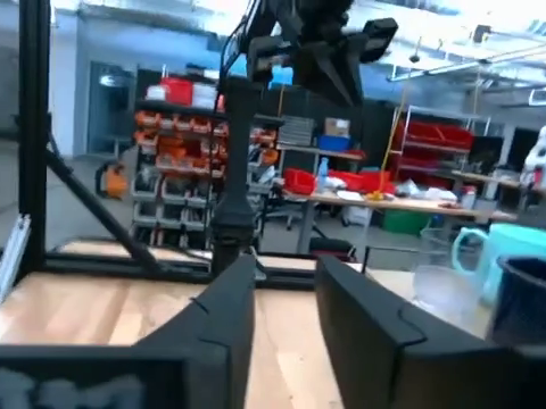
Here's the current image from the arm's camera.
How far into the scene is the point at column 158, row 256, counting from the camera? Roughly 77.0 centimeters.
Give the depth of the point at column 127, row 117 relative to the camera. Roughly 468.8 centimeters.
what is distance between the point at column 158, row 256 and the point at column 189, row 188 Roughly 153.5 centimeters.
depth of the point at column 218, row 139 Roughly 225.6 centimeters.
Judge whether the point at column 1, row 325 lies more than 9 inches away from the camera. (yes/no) Yes.
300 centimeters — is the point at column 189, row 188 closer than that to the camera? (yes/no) Yes.
